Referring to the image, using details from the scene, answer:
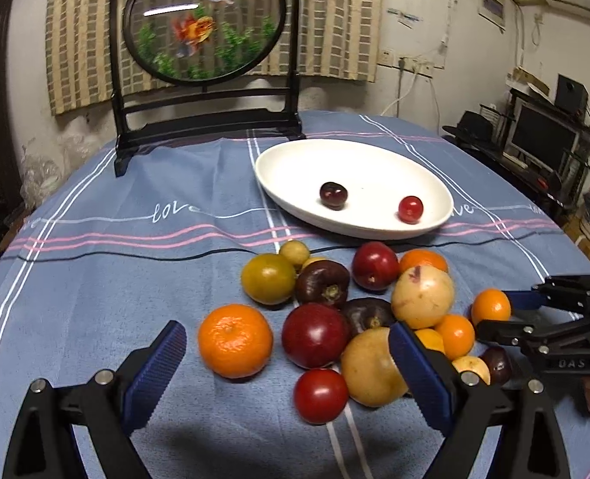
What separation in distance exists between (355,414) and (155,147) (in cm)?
54.2

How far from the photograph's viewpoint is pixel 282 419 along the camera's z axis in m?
0.13

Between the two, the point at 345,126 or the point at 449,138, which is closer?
the point at 345,126

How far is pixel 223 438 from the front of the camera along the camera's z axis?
11.3 centimetres

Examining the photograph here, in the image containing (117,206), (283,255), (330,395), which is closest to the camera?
(330,395)

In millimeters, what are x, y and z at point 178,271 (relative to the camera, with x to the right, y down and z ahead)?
(-101, 27, 215)

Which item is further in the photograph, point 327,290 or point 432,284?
point 327,290

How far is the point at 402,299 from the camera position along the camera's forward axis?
15.1cm

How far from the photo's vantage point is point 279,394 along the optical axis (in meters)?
0.14

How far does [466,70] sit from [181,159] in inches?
61.12

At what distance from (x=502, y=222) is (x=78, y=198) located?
0.63 meters

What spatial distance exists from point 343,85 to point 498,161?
78.2 centimetres

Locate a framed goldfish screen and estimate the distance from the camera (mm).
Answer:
[204, 26], 341 mm

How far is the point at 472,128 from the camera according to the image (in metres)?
1.02

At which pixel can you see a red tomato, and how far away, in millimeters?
[321, 396], 122 millimeters

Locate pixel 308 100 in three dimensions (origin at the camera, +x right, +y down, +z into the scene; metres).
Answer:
(0.064, -0.624, 1.076)

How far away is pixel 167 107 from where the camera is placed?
0.95 meters

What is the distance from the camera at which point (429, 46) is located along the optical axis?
0.96 metres

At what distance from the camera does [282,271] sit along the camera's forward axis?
0.19m
